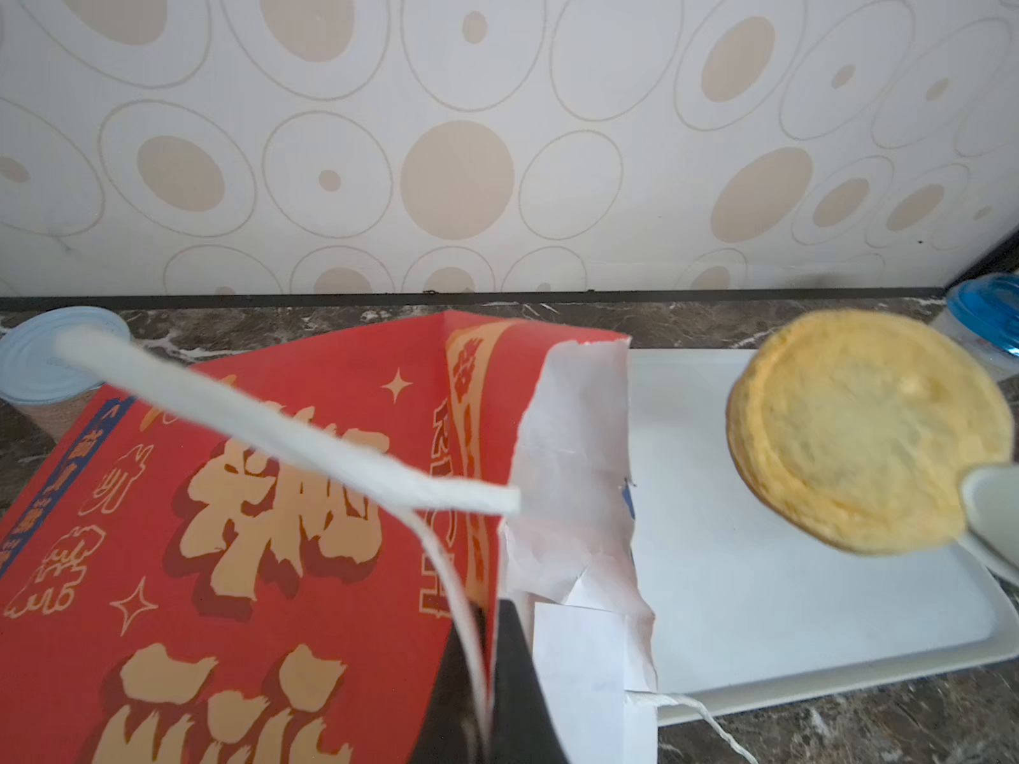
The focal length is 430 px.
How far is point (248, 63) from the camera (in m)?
0.296
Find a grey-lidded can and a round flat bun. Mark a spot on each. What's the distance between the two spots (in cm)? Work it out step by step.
Grey-lidded can: at (50, 357), depth ≈ 27.1 cm
Round flat bun: at (863, 430), depth ≈ 17.3 cm
Offset in the image plane ≈ 43.1 cm
Depth offset = 27.1 - 17.3 = 9.8 cm
Distance = sqrt(offset in the image plane^2 + depth offset^2) = sqrt(43.1^2 + 9.8^2) = 44.2 cm
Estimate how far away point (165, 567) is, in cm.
15.2
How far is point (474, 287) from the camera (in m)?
0.481
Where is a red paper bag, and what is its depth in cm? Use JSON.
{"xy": [209, 529], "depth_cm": 15.7}
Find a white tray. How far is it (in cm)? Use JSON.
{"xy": [771, 596], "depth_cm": 31.3}
